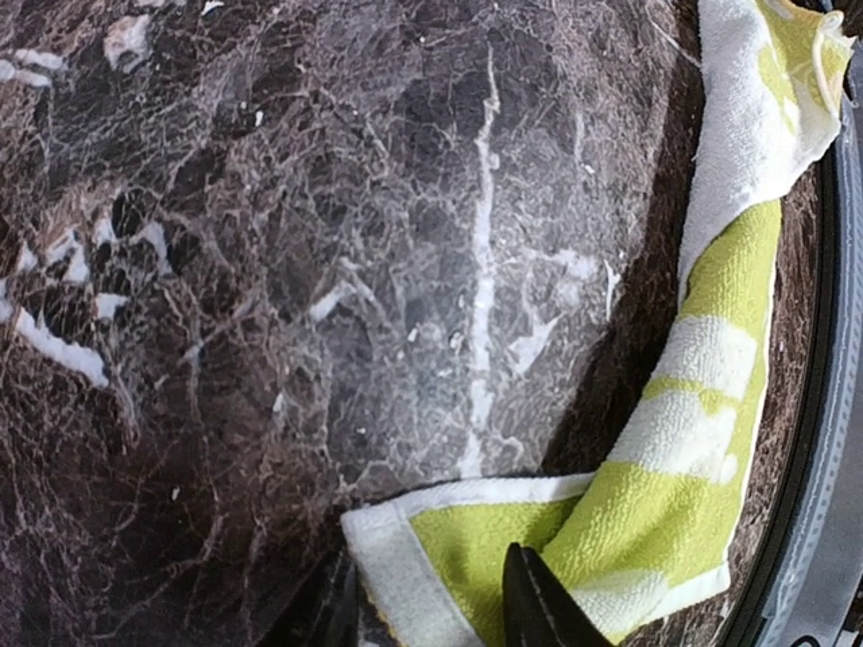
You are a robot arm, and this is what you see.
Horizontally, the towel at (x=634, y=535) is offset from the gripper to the right.
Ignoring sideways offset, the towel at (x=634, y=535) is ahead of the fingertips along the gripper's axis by 1.3 centimeters.
